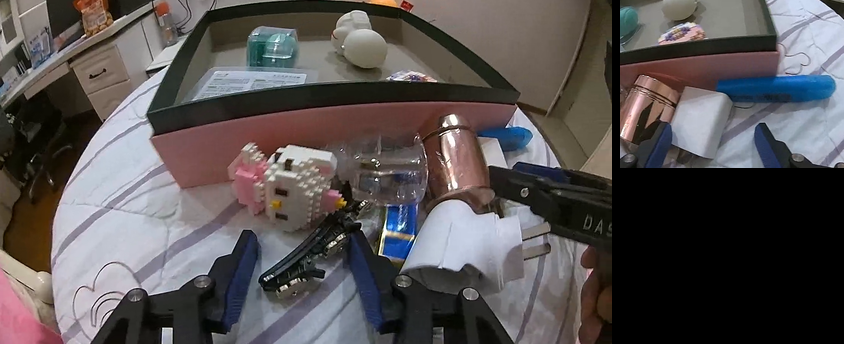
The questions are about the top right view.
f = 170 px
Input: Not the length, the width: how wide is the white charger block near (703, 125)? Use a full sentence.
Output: Measured across, the white charger block near (703, 125) comes to 4.0 cm.
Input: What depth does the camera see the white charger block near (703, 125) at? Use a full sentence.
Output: The z-distance from the camera to the white charger block near (703, 125) is 11.8 cm.
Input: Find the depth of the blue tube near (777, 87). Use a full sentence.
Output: The range from the camera to the blue tube near (777, 87) is 12.3 cm.
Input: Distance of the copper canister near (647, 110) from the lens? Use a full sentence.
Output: In this image, the depth of the copper canister near (647, 110) is roughly 11.5 cm.
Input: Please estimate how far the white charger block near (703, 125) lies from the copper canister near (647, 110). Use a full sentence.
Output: Taking depth into account, the white charger block near (703, 125) and the copper canister near (647, 110) are 4.3 cm apart.
